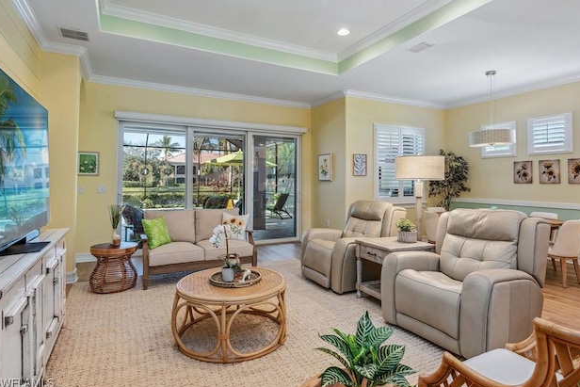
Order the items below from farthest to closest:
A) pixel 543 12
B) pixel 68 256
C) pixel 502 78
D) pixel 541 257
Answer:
pixel 502 78, pixel 68 256, pixel 543 12, pixel 541 257

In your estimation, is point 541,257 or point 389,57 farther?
point 389,57

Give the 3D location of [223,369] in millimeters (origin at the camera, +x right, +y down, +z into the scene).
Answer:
(-442, 1175, 2168)

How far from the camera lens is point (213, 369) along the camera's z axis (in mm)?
2164

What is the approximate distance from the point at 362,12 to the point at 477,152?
166 inches

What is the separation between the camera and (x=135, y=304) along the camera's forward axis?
3.31 m

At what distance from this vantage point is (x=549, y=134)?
5353mm

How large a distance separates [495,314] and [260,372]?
1567 millimetres

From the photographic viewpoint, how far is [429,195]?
6963 mm

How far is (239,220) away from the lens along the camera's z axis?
284 cm

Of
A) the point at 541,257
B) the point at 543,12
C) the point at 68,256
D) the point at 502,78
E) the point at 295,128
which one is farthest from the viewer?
the point at 295,128

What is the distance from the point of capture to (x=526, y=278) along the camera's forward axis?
2.25 meters

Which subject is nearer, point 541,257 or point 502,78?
point 541,257

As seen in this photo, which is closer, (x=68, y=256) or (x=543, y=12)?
(x=543, y=12)

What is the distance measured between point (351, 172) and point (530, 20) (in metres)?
3.31

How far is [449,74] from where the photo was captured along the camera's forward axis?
503cm

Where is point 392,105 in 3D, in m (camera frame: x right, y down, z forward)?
(2.03, -1.74, 6.43)

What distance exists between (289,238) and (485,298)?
4.98 meters

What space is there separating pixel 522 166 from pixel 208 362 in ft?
19.8

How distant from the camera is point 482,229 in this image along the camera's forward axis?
2723mm

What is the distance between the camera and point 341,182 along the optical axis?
6.09 metres

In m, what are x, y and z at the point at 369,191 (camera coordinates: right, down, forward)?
(1.54, -0.04, 6.25)

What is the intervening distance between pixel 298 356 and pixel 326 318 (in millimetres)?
686
